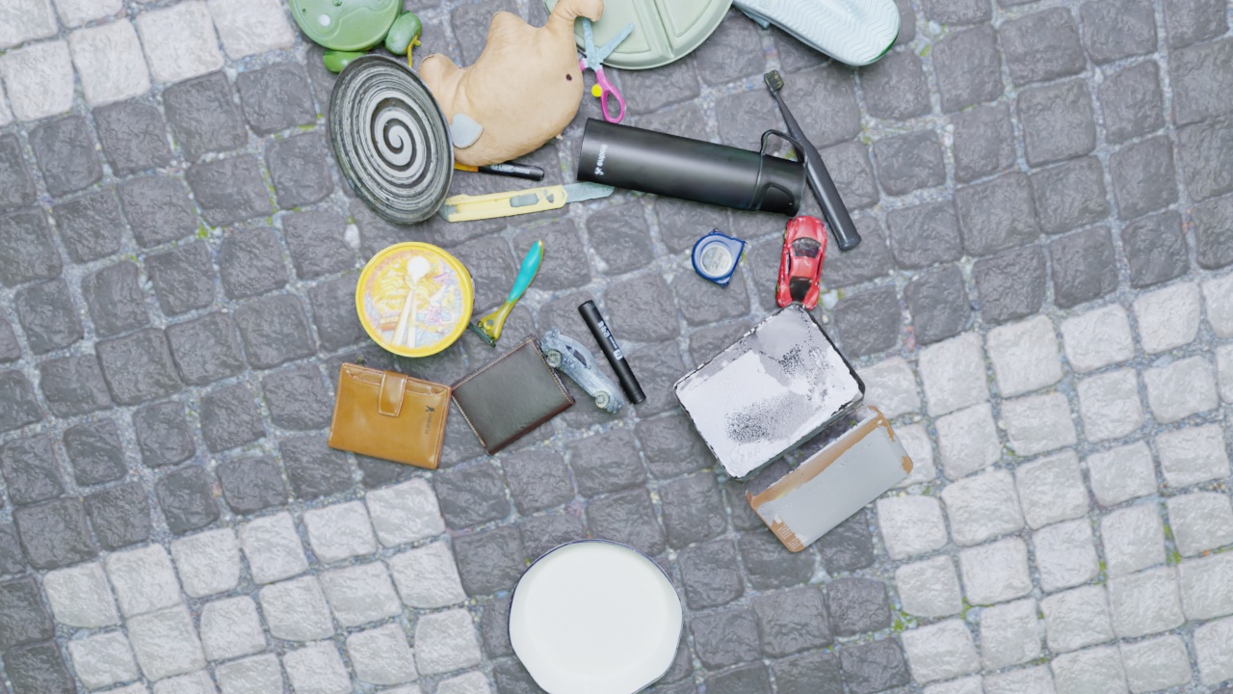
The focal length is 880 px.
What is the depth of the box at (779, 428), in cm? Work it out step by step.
Edge pixels: (734, 342), (856, 513)
Actual size parallel to the image plane ≈ 23.2 cm
Apparent size = √((856 - 734)² + (513 - 342)²) = 210 px
Distance = focal length · actual size / apparent size = 880 · 23.2 / 210 = 97.2 cm
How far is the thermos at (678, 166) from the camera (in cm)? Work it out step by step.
Edge pixels: (580, 148), (803, 192)
Actual size parallel to the image plane ≈ 24.7 cm
Apparent size = √((803 - 580)² + (192 - 148)²) = 227 px
Distance = focal length · actual size / apparent size = 880 · 24.7 / 227 = 95.8 cm
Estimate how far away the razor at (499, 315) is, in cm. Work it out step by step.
Edge pixels: (541, 240), (483, 341)
Actual size parallel to the image plane ≈ 13.1 cm
Apparent size = √((541 - 483)² + (341 - 240)²) = 116 px
Distance = focal length · actual size / apparent size = 880 · 13.1 / 116 = 99.4 cm
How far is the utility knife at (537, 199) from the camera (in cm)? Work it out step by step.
Edge pixels: (439, 210), (612, 192)
Actual size parallel to the image plane ≈ 19.6 cm
Apparent size = √((612 - 439)² + (210 - 192)²) = 174 px
Distance = focal length · actual size / apparent size = 880 · 19.6 / 174 = 99.1 cm
